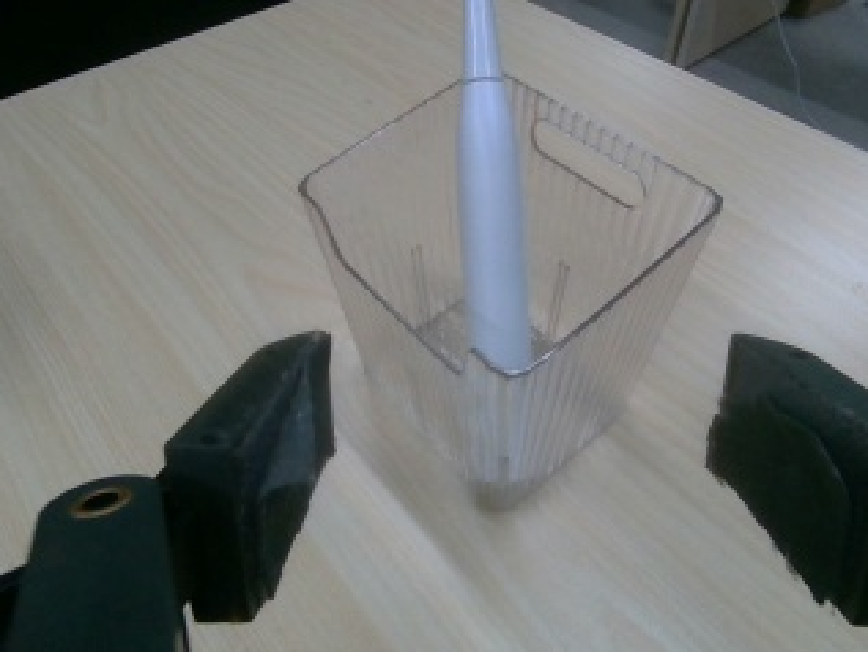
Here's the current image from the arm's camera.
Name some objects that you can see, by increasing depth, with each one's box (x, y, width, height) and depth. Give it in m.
- white electric toothbrush: [457, 0, 74, 370], 0.208 m
- clear plastic bin: [301, 79, 419, 428], 0.220 m

